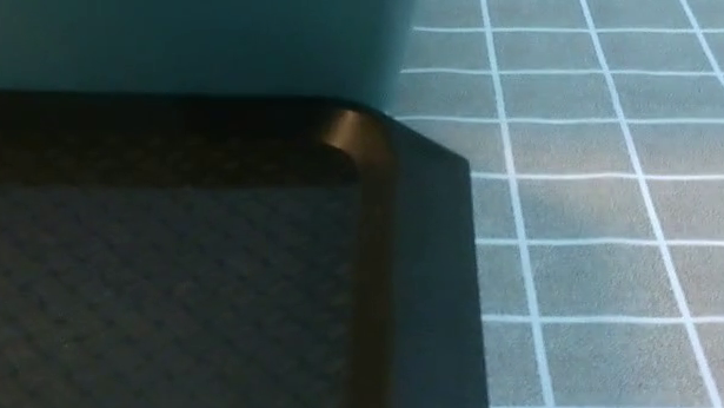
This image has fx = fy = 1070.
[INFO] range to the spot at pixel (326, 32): 393 millimeters.
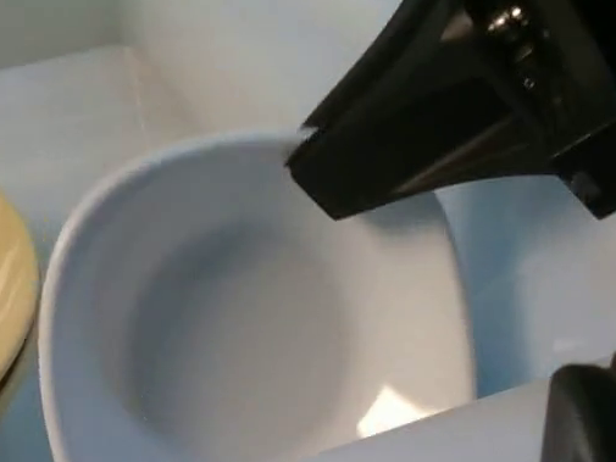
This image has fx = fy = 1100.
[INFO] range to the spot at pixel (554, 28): 257 millimeters.
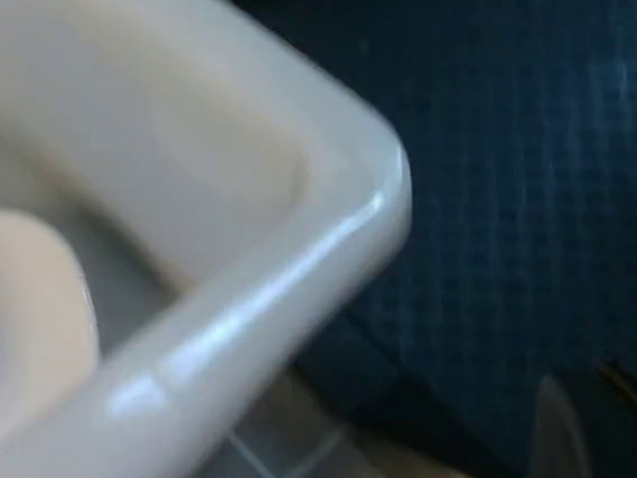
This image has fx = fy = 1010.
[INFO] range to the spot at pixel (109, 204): 366 millimeters.
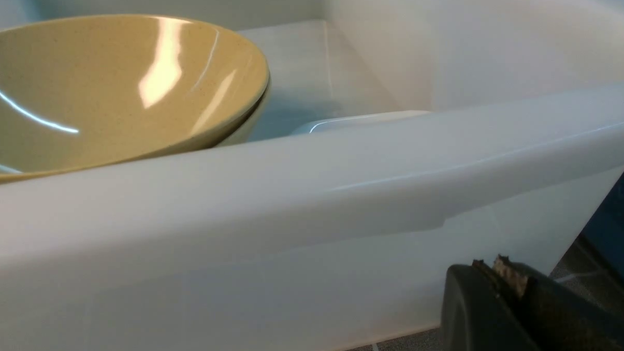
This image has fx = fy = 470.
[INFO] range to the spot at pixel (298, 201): 121 millimeters.
